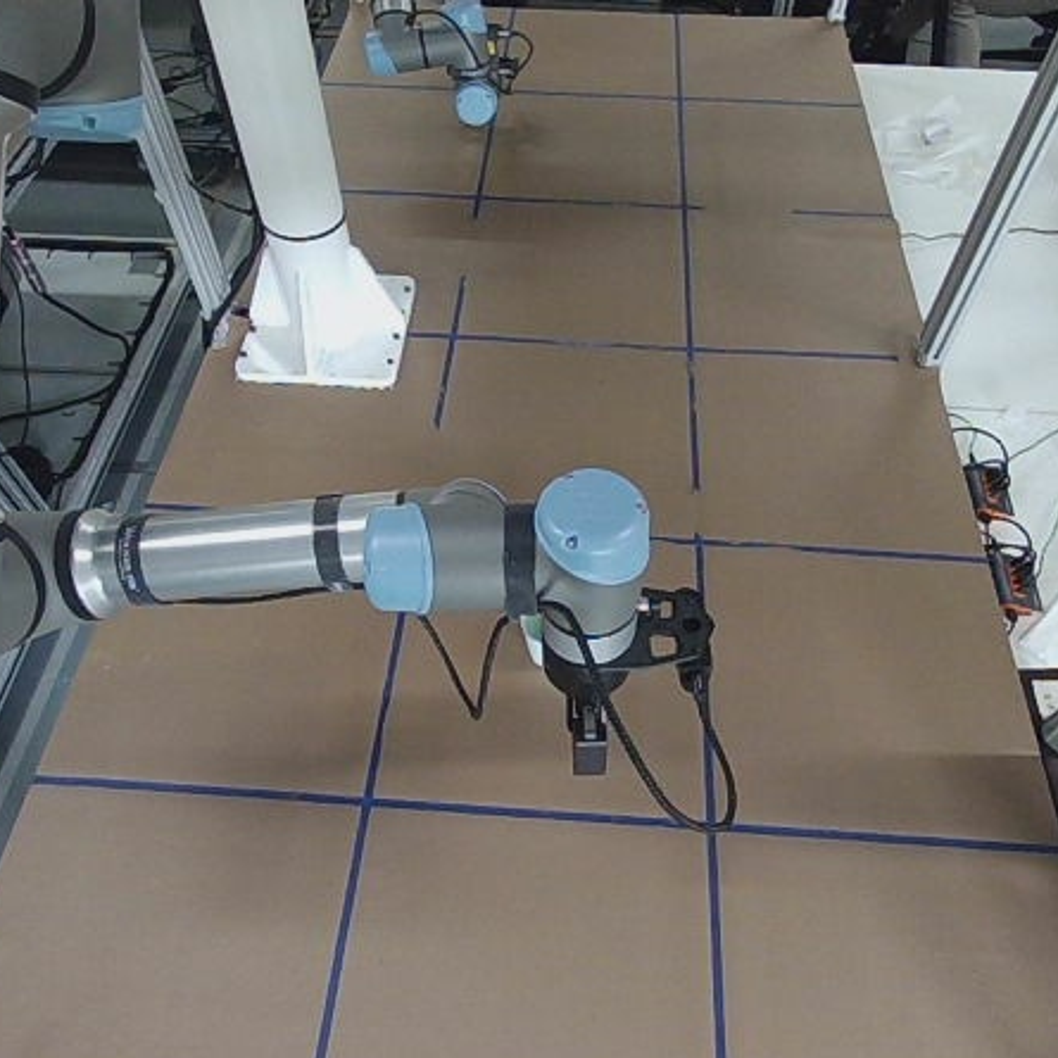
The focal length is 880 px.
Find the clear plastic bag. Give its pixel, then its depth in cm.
(933, 148), 194.8 cm
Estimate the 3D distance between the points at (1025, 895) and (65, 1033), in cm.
102.1
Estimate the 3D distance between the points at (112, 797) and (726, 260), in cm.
131.2
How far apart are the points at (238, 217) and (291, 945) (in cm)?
102.3
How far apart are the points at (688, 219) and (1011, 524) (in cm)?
80.5
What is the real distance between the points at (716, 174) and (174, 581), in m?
1.473
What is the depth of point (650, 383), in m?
1.417
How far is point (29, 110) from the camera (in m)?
0.570
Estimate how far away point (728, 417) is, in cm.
137.9
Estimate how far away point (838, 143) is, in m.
1.829
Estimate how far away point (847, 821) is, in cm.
100.9
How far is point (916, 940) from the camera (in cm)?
93.6
